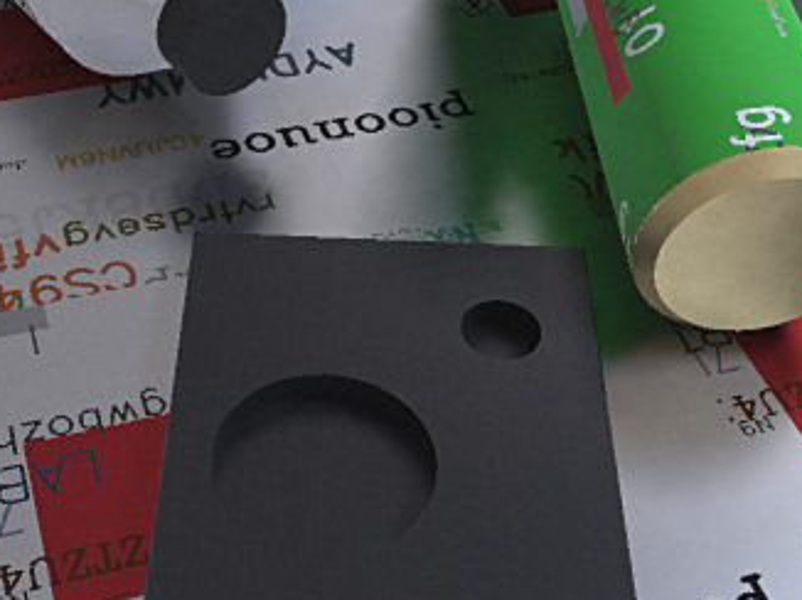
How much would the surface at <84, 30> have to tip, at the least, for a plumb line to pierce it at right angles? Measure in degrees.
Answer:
81 degrees.
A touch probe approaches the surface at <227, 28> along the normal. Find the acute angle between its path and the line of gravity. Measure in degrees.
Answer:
90 degrees.
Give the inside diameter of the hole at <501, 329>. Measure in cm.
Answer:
1.8 cm.
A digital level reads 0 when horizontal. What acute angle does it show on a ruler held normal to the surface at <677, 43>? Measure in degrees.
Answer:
60 degrees.
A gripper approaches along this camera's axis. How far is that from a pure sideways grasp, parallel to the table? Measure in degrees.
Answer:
46 degrees.
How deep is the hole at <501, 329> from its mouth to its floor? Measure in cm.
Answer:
0.7 cm.
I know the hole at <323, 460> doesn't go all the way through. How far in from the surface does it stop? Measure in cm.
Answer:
0.7 cm.
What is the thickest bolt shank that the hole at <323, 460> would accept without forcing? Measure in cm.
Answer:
4.5 cm.
